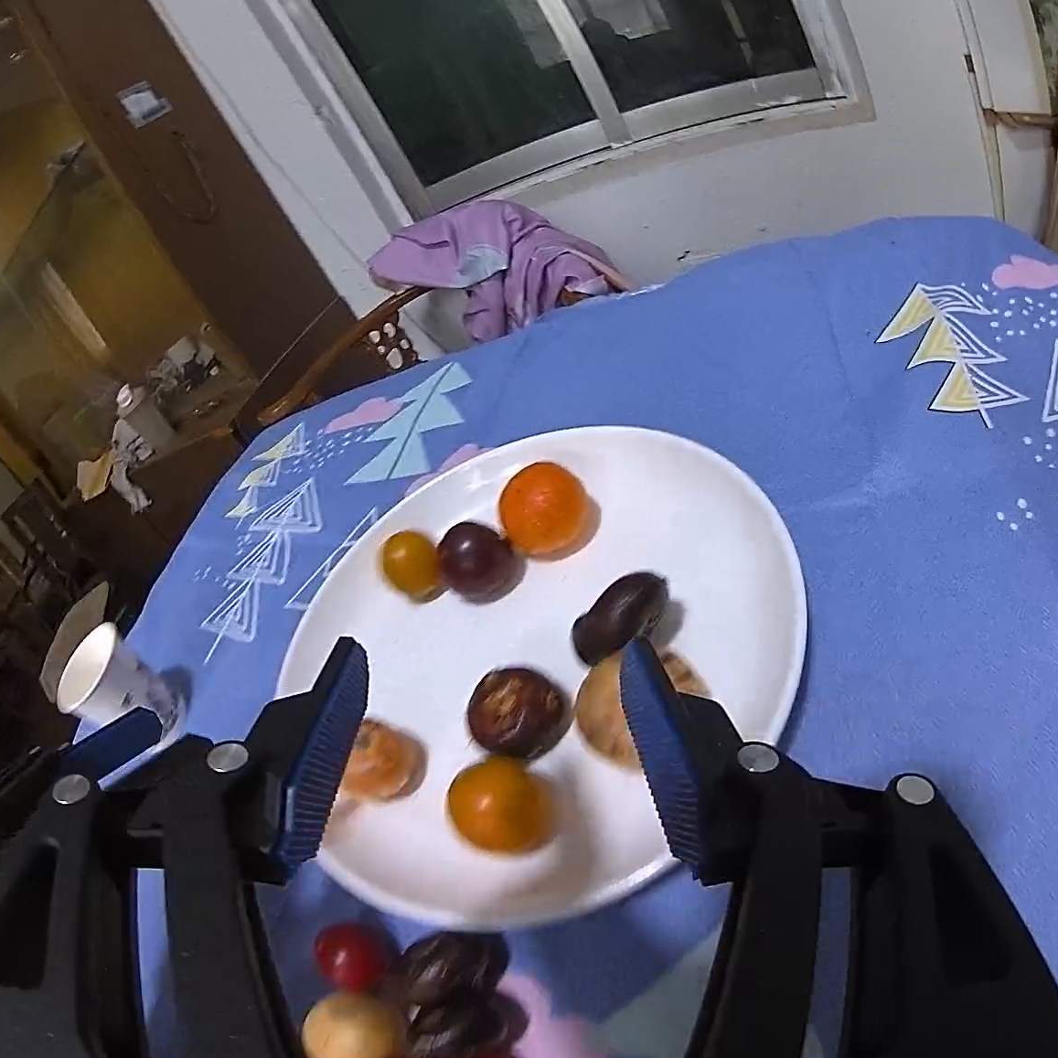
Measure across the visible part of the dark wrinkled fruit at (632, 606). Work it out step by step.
Physical span ~ 4.6 cm
Edge pixels: (580, 659), (662, 577)
Span in pixels = sqrt((662 - 580)**2 + (659 - 577)**2) = 116 px
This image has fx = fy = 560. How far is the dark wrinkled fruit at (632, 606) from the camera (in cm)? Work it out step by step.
Distance from the camera = focal length * physical span / span in pixels = 560 * 4.6 / 116 = 22.2 cm
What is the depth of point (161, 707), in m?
0.336
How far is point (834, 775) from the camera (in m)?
0.162
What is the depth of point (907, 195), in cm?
85.7
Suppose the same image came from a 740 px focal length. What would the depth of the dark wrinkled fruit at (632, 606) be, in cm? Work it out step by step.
Distance from the camera = focal length * physical span / span in pixels = 740 * 4.6 / 116 = 29.3 cm
